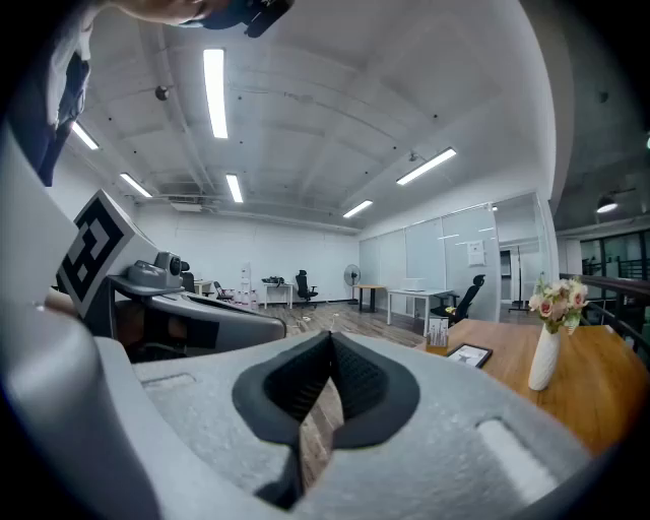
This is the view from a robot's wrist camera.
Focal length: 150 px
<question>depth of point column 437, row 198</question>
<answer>It's roughly 3.20 m from the lens.</answer>
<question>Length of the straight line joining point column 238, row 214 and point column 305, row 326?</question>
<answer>Estimated: 3.98 m.</answer>
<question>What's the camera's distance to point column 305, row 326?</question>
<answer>Roughly 3.04 m.</answer>
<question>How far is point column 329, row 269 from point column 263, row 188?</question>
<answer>3.58 m or so.</answer>
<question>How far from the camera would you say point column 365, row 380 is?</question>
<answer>Roughly 0.07 m from the viewpoint.</answer>
